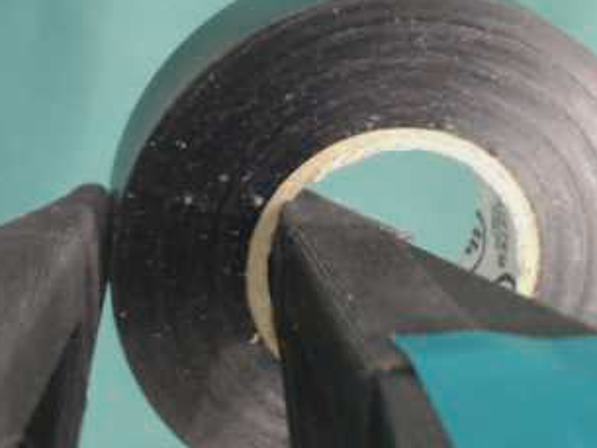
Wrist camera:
depth reading for the spot at [482, 120] ... 14 cm.
closer one (the spot at [423, 280], the spot at [564, 241]) ... The spot at [423, 280].
the spot at [564, 270] z-depth ... 15 cm.
the spot at [94, 61] depth value ... 25 cm.
camera range to the spot at [429, 108] ... 14 cm.
measured depth of the spot at [210, 102] ... 14 cm.
distance from the spot at [564, 241] to the spot at [423, 280] ... 4 cm.
